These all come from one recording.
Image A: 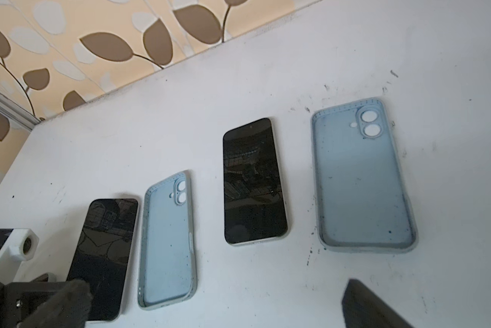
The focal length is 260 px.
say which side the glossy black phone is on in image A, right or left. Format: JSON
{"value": "left"}
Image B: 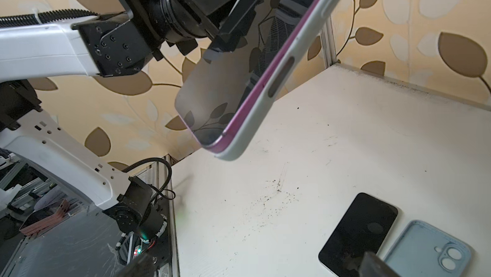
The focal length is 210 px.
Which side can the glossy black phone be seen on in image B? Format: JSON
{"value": "right"}
